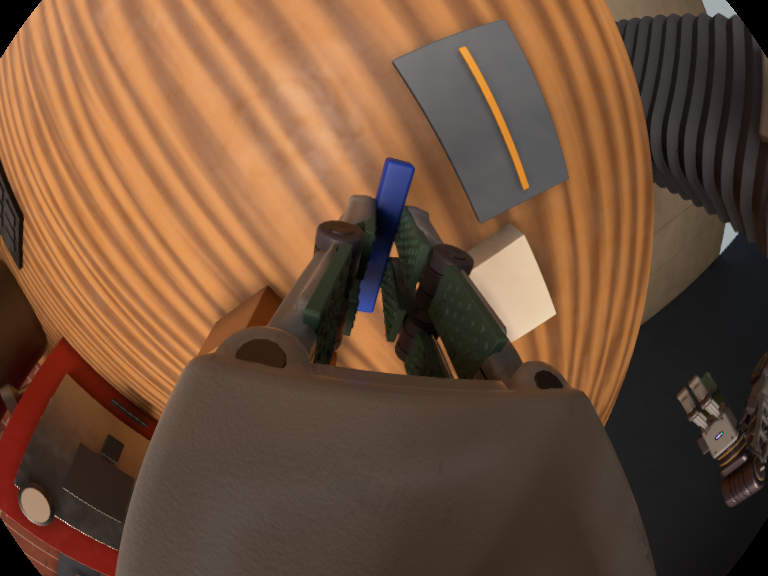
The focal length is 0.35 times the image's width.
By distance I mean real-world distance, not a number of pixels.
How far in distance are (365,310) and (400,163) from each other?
8.7 centimetres

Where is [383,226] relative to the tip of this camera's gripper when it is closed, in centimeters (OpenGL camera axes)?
(0.2, 1.8, -0.3)

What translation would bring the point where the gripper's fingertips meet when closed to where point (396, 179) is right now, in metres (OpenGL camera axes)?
(0.008, 0.038, 0.010)

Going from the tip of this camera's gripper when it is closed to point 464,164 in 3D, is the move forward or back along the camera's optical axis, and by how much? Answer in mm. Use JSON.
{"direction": "forward", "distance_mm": 95}

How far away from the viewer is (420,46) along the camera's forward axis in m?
0.17

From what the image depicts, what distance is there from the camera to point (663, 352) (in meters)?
1.47

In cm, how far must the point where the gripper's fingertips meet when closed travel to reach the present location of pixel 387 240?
1.4

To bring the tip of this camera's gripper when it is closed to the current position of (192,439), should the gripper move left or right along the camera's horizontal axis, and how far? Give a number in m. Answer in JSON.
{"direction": "left", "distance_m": 0.020}

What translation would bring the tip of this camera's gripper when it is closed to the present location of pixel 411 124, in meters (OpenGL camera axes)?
(0.027, 0.134, -0.082)

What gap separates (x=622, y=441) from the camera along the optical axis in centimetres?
128.9

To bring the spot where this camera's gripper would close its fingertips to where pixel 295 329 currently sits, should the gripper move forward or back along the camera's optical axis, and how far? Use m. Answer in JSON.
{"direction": "back", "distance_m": 0.076}

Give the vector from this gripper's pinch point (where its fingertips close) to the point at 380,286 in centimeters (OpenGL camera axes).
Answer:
(0.0, -1.2, -2.5)

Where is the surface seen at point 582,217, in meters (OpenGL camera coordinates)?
(0.246, 0.087, -0.263)

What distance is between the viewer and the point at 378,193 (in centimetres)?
12.4

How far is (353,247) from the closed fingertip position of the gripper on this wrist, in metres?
0.05

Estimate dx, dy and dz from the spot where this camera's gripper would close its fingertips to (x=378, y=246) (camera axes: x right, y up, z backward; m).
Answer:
(-0.001, 0.008, -0.010)

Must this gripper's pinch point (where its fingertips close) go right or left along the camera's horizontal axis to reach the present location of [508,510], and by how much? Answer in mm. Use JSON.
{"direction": "right", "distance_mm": 18}

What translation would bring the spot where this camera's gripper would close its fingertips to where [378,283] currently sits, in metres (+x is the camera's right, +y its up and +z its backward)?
(-0.001, -0.010, -0.023)
